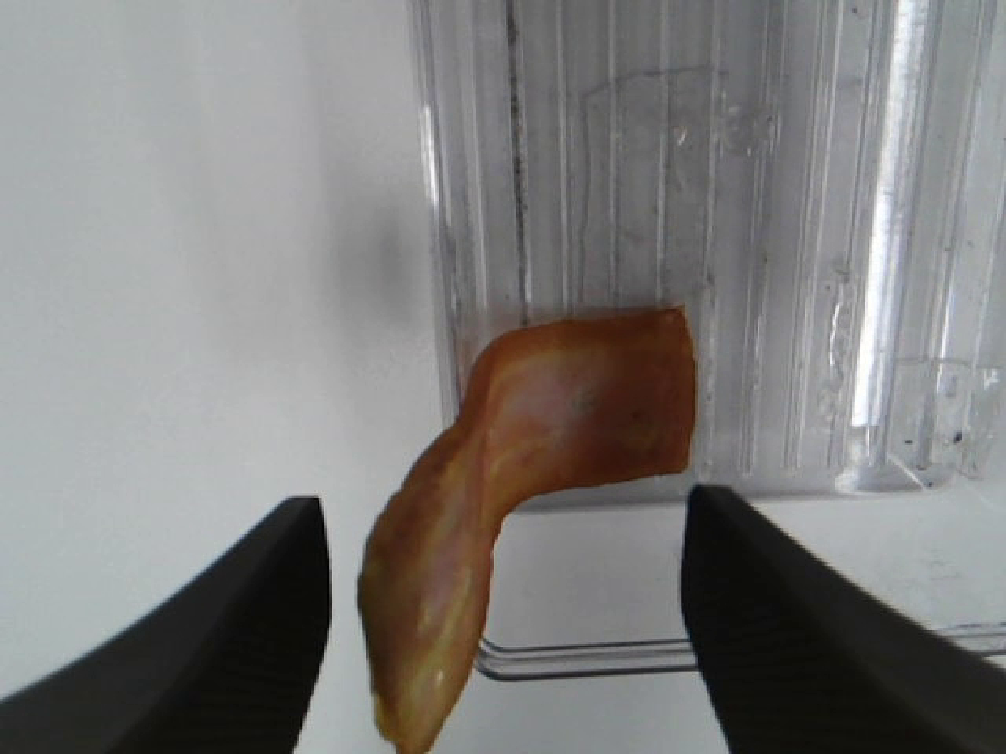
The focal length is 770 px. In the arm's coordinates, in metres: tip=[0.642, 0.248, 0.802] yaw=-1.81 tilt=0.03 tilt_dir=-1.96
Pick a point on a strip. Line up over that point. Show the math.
Strip: pixel (543, 432)
Going straight down, the gripper lands at: (493, 452)
Offset right in the image ≈ 0.014 m
Offset up in the image ≈ -0.013 m, after correcting for the viewing angle (in raw pixels, the point is above the landing spot)
Image right, in the arm's axes = (cos(yaw), sin(yaw)) = (cos(-1.81), sin(-1.81)) = (-0.237, -0.972)
Image up, in the arm's axes = (-sin(yaw), cos(yaw)) = (0.972, -0.237)
Move = offset right * image right + offset up * image up = 0.014 * (-0.237, -0.972) + (-0.013) * (0.972, -0.237) = (-0.016, -0.011) m
New position = tip + move = (0.642, 0.248) + (-0.016, -0.011) = (0.626, 0.237) m
Distance to move = sqrt((-0.016)^2 + (-0.011)^2) = 0.019 m
Lined up before the move (within 0.02 m)? 0.019 < 0.02, so yes
